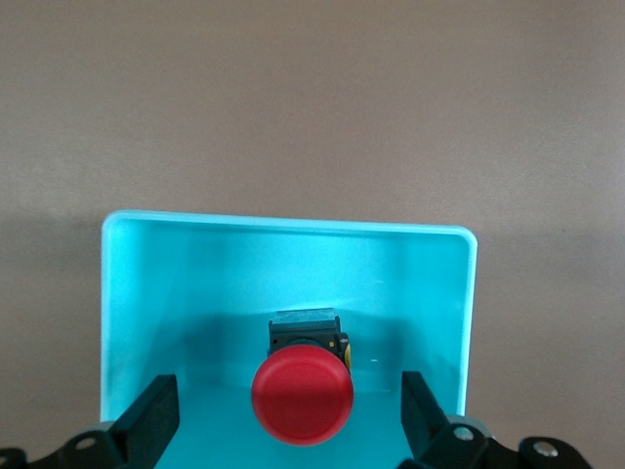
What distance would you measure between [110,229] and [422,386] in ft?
0.422

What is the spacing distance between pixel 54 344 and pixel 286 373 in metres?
0.162

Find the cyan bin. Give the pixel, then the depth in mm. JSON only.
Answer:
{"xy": [292, 224], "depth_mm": 147}

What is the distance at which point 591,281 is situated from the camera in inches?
8.57

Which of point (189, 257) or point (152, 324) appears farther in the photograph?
point (189, 257)

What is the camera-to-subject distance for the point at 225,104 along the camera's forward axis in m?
0.210

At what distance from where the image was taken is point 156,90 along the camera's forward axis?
209mm

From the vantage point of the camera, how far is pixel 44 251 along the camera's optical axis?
8.42 inches

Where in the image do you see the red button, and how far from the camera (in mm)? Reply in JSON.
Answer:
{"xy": [303, 399], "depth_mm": 138}

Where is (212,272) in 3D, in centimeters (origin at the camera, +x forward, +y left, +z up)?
(21.4, 5.8, -1.9)

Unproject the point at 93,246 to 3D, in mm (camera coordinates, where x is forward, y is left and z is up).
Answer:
(214, 126, -5)

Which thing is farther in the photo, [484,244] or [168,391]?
[484,244]

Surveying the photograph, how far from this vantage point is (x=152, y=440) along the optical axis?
0.127 metres

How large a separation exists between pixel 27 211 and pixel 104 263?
0.111 meters

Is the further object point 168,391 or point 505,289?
point 505,289

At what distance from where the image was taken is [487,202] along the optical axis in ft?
0.703

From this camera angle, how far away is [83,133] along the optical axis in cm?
21.0

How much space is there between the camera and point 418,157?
0.212m

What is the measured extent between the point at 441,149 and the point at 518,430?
0.561 ft
